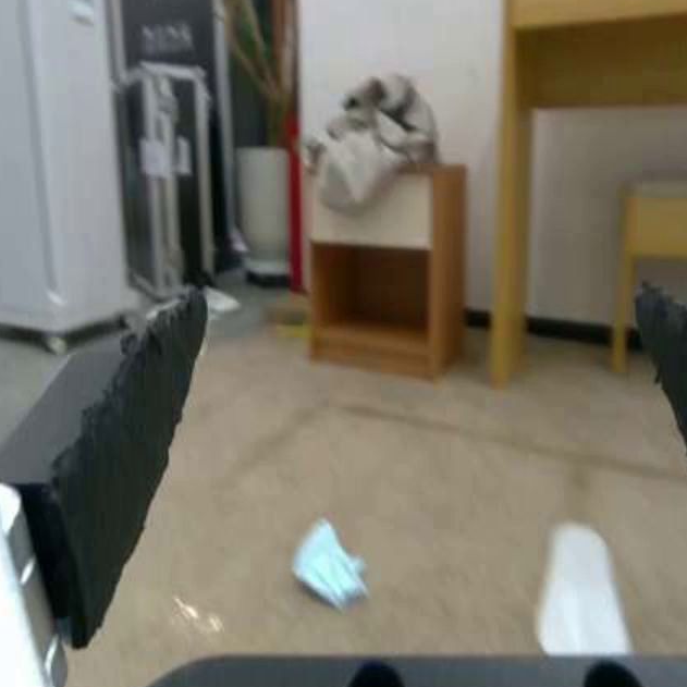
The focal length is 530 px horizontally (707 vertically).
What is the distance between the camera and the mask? 75 centimetres
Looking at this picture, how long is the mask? 12 centimetres
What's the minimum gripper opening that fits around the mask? 8 centimetres
